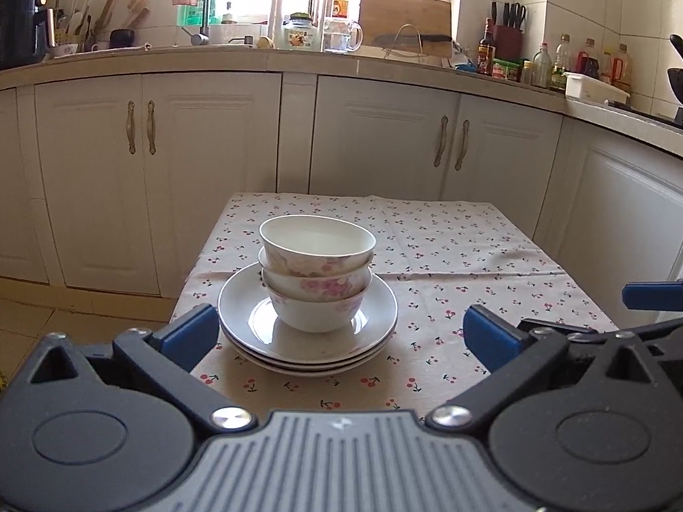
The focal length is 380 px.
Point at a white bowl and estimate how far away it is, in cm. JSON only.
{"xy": [305, 315], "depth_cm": 33.1}
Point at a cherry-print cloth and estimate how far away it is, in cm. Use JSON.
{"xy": [450, 257], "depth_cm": 56.9}
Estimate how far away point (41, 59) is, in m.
0.817
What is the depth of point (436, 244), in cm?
60.3
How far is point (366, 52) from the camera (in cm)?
121.8
